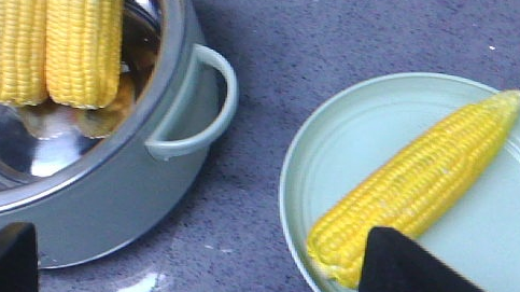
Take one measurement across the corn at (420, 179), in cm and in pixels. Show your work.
Real span ≈ 4.5 cm
Edge pixels: (398, 153), (445, 210)
Span in pixels = √((445 − 398)² + (210 − 153)²) = 74 px
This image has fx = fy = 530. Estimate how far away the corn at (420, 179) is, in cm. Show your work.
Distance from the camera = focal length × real span / span in pixels = 530 × 4.5 / 74 = 32.2 cm
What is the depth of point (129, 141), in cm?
29.6
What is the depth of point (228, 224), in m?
0.402
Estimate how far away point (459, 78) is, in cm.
39.5
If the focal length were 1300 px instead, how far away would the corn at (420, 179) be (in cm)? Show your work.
Distance from the camera = focal length × real span / span in pixels = 1300 × 4.5 / 74 = 79.1 cm
